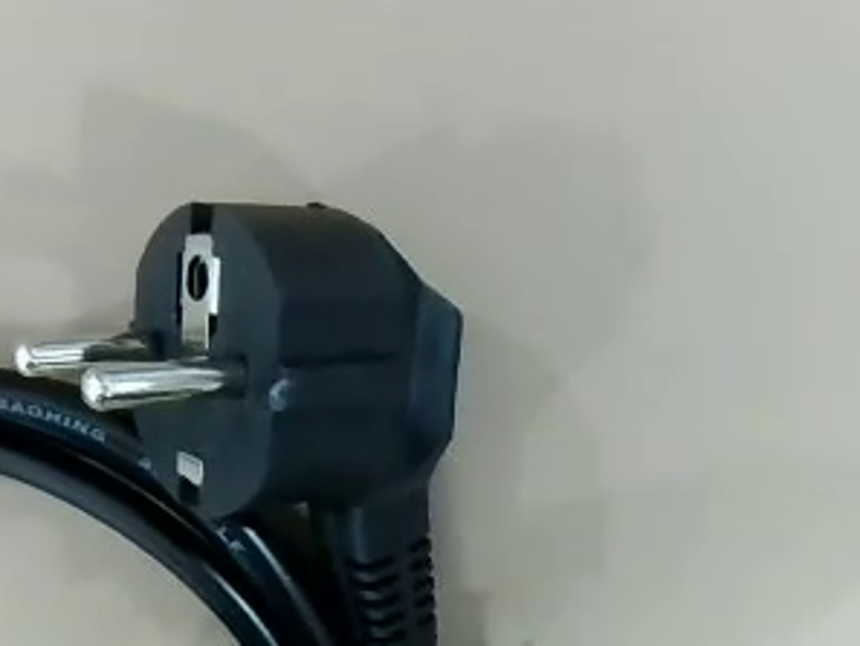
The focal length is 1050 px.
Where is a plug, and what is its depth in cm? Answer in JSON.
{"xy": [282, 366], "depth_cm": 11.0}
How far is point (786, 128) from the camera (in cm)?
13.9
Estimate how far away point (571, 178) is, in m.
0.141
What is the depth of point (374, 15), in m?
0.136
